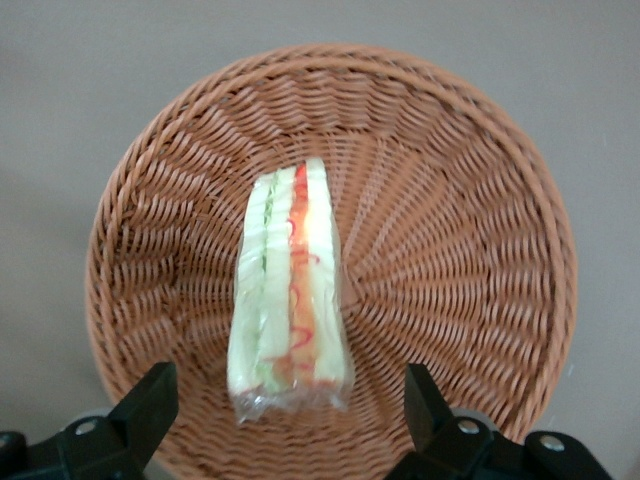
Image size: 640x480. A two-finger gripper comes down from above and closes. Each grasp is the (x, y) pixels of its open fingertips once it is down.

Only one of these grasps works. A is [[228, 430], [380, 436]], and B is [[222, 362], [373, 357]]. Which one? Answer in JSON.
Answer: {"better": "B", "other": "misses"}

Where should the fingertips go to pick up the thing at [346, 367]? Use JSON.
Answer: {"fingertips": [[205, 343], [376, 312]]}

